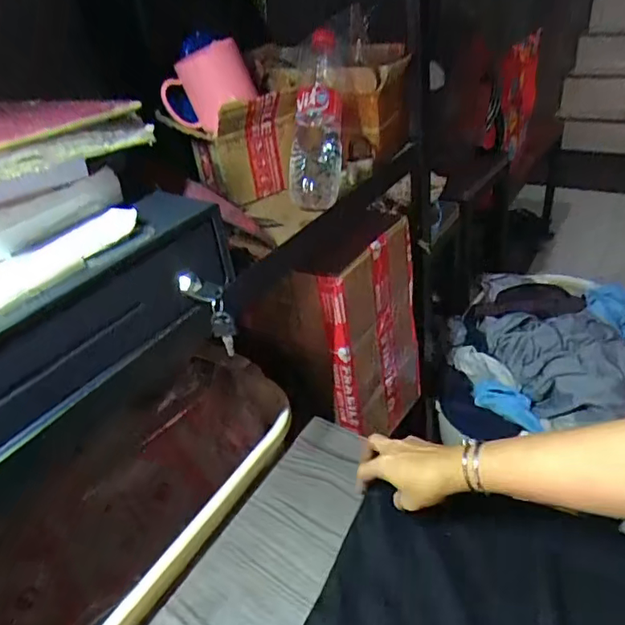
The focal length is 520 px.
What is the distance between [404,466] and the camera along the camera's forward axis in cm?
54.7

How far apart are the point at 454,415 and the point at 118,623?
740 millimetres

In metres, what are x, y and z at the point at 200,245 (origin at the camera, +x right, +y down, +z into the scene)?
(-0.101, -0.061, 0.470)

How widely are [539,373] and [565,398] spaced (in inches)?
3.38

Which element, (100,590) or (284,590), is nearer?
(284,590)

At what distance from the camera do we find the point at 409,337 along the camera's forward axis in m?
0.962

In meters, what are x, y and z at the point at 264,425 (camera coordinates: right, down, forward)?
(-0.070, 0.166, 0.764)

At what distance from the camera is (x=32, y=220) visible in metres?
0.433

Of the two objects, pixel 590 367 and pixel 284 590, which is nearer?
pixel 284 590

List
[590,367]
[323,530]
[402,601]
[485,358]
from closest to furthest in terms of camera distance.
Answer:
1. [402,601]
2. [323,530]
3. [590,367]
4. [485,358]

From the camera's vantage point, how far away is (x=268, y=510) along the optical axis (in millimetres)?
626

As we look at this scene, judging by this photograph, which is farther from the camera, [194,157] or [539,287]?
[539,287]

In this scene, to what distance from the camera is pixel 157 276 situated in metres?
0.453

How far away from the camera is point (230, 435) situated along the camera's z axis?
2.461 ft

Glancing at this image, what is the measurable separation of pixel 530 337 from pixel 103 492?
88.9 centimetres

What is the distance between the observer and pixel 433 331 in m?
1.224

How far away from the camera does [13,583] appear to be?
66.7 centimetres

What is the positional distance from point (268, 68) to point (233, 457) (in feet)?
1.758

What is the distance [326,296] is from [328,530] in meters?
0.294

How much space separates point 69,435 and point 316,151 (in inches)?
20.25

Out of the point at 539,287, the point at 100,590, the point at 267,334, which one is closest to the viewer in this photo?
the point at 100,590

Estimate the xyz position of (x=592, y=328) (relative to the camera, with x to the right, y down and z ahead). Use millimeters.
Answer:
(607, 36, 1127)

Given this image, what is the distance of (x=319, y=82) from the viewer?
641mm
